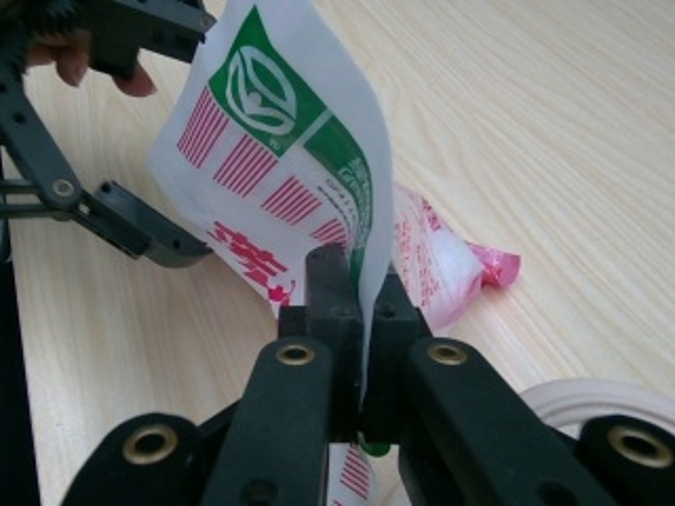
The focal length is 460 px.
* **the point at (x=646, y=285) to the point at (x=621, y=336) straight line (m):** 0.039
* **point-to-point distance the point at (x=365, y=370)–the point at (x=330, y=154) (m):** 0.041
* **the point at (x=1, y=420) camera distance (m):** 0.242
* **distance camera to the point at (x=389, y=218) (m):** 0.082
* **depth at the point at (x=365, y=370) (m):** 0.080
* **how much farther the point at (x=646, y=285) is than the point at (x=330, y=154) (m):** 0.161
* **depth to the point at (x=621, y=336) (m):** 0.231
